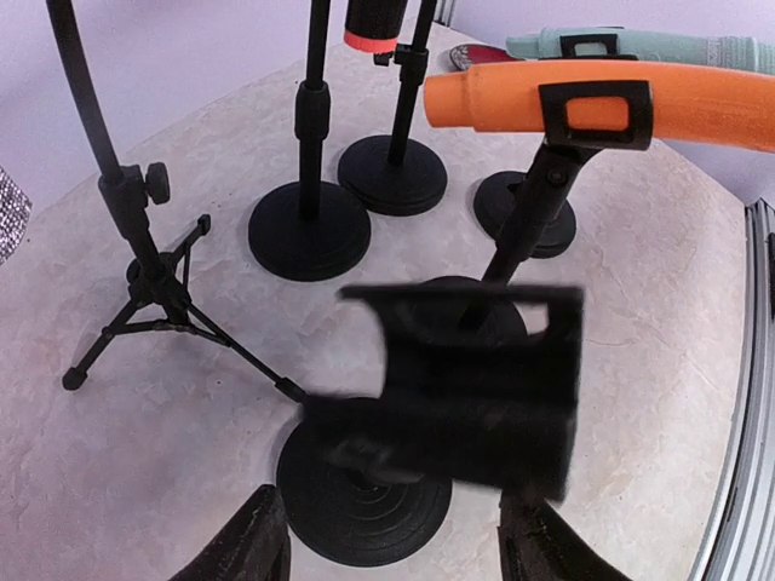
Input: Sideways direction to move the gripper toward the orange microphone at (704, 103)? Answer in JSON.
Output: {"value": "right"}
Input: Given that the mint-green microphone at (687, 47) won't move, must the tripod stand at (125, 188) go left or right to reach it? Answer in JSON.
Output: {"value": "right"}
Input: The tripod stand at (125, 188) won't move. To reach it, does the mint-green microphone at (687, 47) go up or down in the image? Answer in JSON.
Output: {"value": "down"}
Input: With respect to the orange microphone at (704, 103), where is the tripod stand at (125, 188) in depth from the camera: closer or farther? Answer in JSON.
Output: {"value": "farther"}
